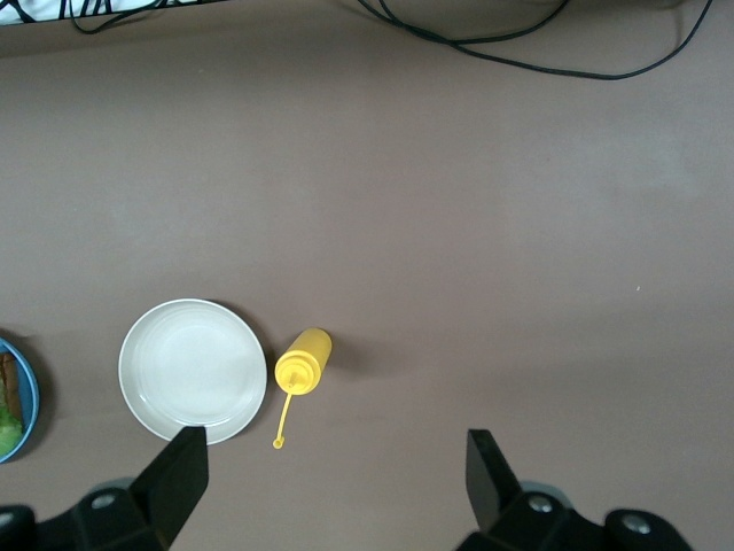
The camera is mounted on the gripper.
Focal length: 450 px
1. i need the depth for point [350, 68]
That's 57 cm.
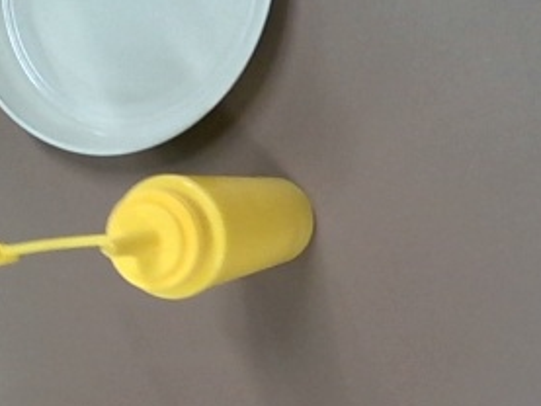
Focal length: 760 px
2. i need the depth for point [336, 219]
That's 41 cm.
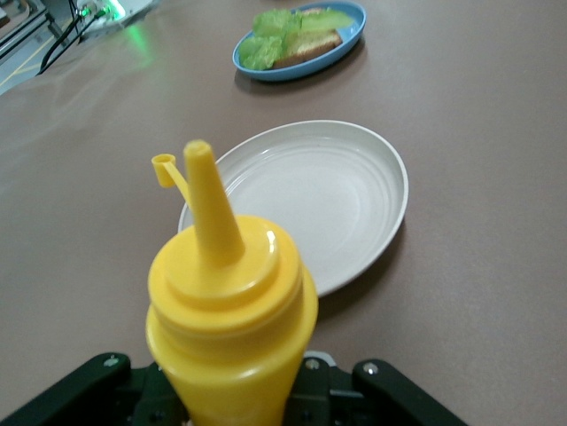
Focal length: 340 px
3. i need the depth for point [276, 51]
That's 47 cm.
